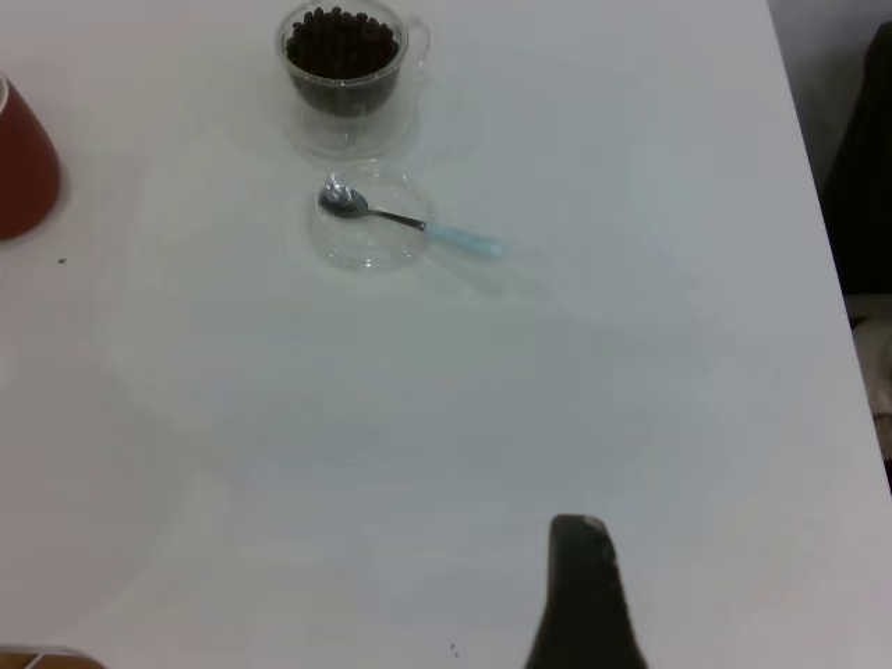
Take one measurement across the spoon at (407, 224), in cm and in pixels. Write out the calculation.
Physical size ≈ 12.8 cm
Opposite edges: (321, 192), (497, 257)
Size in the image = √((497 − 321)² + (257 − 192)²) = 188 px
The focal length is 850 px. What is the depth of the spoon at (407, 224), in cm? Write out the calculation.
Depth = focal length × physical size / size in the image = 850 × 12.8 / 188 = 57.9 cm
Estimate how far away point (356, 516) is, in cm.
47.2
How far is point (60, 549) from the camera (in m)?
0.46
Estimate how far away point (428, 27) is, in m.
0.68
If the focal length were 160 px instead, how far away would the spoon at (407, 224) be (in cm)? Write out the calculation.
Depth = focal length × physical size / size in the image = 160 × 12.8 / 188 = 10.9 cm
